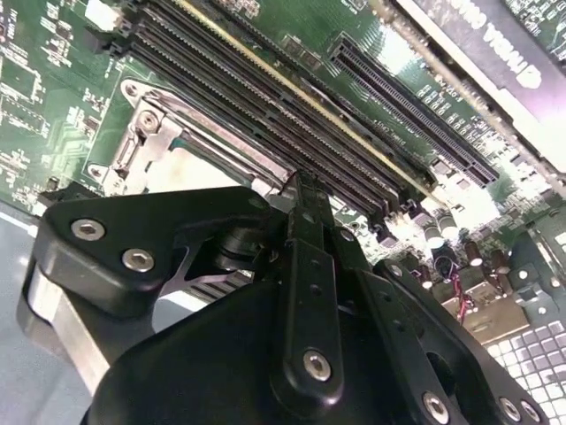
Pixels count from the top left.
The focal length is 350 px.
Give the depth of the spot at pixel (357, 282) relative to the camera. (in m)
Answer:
~0.096 m.
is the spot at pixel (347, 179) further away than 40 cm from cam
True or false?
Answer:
False.
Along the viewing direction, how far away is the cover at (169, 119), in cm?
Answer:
~15.5 cm.
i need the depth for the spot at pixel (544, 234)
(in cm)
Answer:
~16.5 cm.
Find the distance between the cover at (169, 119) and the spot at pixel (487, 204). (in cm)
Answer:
~15.5 cm.
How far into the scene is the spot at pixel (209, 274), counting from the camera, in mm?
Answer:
~104 mm.
